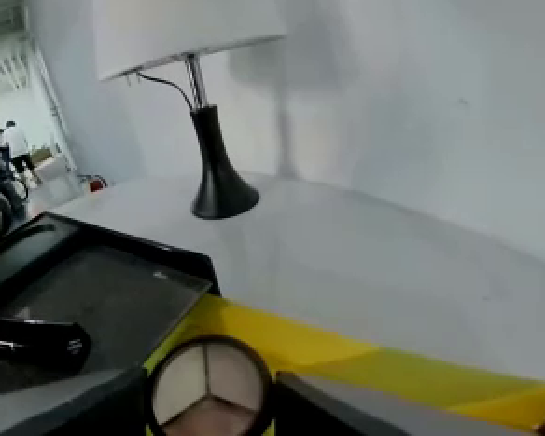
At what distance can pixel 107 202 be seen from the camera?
0.471m

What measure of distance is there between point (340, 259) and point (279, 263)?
5.9cm

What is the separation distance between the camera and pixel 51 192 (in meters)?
2.895

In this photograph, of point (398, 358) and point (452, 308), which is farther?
point (452, 308)

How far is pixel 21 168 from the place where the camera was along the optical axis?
303.5 centimetres

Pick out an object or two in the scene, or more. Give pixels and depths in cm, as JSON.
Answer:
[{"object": "round compact", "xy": [209, 397], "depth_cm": 9.1}]

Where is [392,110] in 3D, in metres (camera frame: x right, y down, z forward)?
(0.131, -0.114, 0.292)

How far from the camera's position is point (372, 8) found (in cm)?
25.0

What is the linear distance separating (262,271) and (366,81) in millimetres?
233

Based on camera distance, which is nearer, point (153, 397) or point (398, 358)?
point (153, 397)

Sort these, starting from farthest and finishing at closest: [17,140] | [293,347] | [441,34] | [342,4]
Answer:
[17,140] > [342,4] > [441,34] > [293,347]

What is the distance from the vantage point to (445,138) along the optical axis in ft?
0.870

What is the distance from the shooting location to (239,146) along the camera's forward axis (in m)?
0.507

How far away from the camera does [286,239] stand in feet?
1.004

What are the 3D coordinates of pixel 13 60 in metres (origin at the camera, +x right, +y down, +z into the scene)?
(-3.629, -2.424, 2.735)

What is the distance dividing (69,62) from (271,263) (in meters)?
1.742

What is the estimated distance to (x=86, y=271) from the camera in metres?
0.184

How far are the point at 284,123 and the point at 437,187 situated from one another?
0.734 ft
